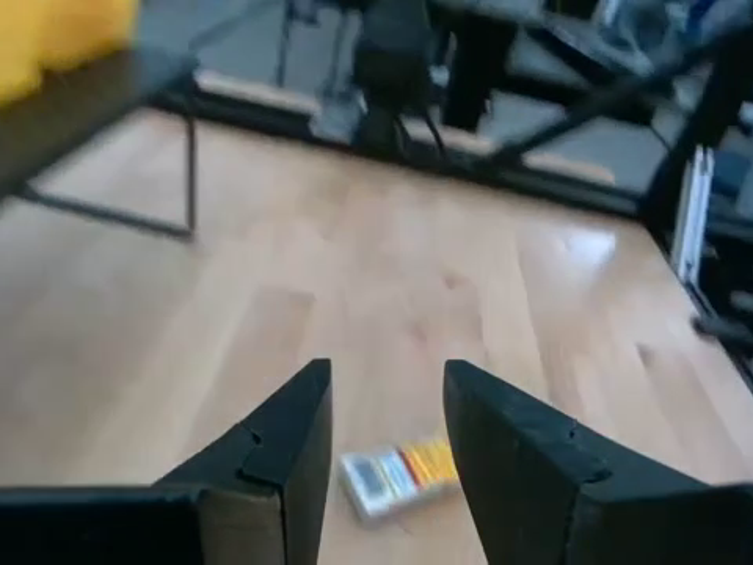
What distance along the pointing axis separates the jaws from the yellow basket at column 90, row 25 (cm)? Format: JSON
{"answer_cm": 23.9}
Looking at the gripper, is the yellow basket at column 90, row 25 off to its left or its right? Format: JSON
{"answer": "left"}
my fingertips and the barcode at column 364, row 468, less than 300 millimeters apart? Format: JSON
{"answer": true}
